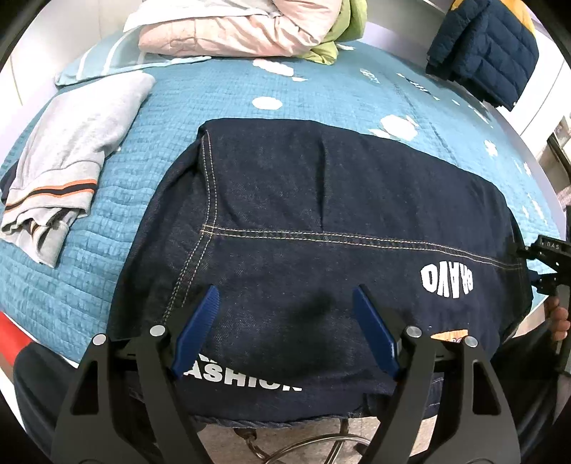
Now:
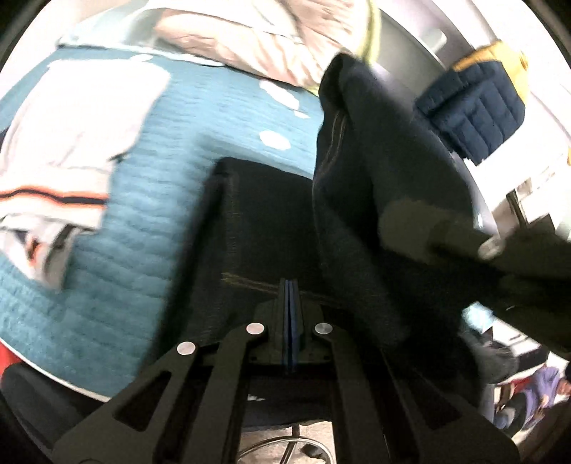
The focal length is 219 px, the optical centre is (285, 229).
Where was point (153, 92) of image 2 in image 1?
[135, 91]
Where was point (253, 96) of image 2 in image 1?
[245, 73]
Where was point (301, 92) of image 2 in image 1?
[297, 61]
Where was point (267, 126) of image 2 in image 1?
[259, 94]
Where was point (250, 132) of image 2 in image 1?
[240, 101]
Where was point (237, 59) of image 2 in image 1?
[222, 47]
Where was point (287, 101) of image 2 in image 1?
[282, 71]
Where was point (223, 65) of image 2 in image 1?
[212, 57]
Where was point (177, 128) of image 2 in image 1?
[165, 115]
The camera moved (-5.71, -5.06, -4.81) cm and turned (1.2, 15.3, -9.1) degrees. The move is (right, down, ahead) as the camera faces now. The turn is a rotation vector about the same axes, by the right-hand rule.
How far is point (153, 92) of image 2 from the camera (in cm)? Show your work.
Same point in image 1: (135, 91)
Lens distortion: too large to triangulate
Depth by eye ≈ 20.0 cm
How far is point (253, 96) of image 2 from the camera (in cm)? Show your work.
Same point in image 1: (245, 73)
Lens distortion: too large to triangulate
Depth by eye ≈ 36.7 cm
